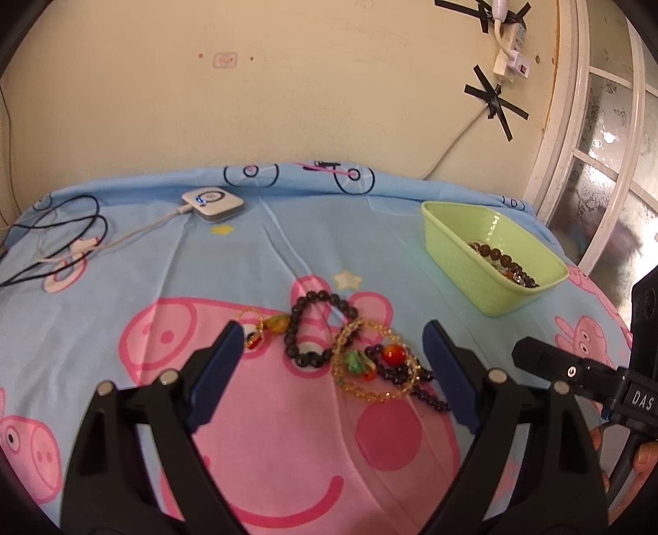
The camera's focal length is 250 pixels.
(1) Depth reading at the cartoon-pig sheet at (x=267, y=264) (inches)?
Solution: Approximately 9.2 in.
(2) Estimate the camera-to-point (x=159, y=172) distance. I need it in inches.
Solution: Approximately 12.3 in.
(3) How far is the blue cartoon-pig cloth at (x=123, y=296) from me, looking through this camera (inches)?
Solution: Approximately 6.6 in.
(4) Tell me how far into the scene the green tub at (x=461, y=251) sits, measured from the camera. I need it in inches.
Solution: Approximately 8.7 in.
